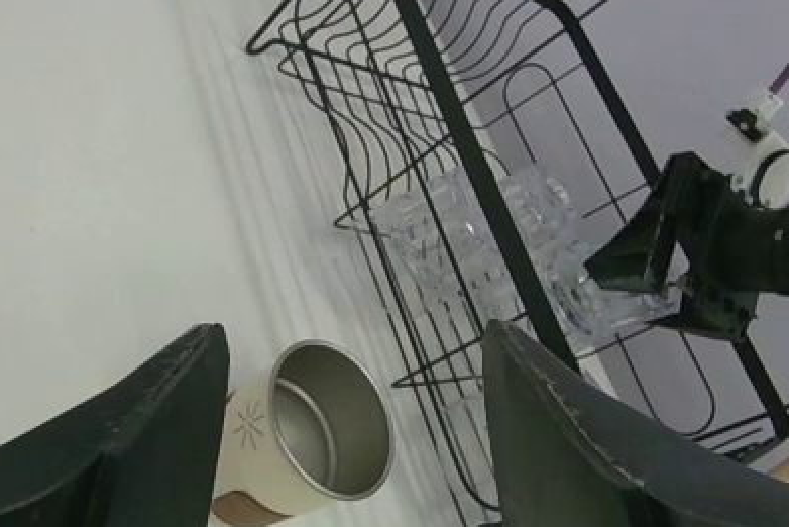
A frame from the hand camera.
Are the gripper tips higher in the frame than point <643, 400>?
Yes.
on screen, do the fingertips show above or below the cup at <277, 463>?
Above.
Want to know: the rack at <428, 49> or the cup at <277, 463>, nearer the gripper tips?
The cup.
